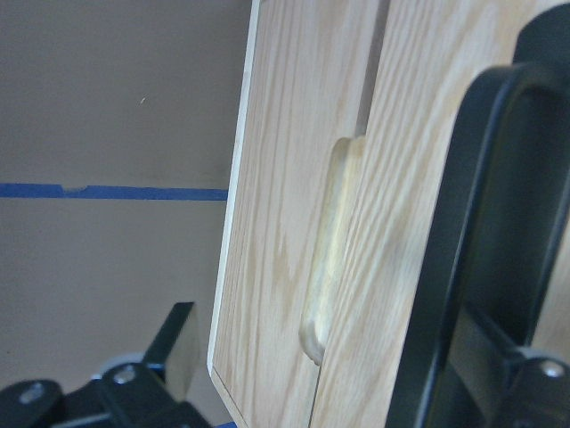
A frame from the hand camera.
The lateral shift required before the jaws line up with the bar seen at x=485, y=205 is 4 centimetres to the right.
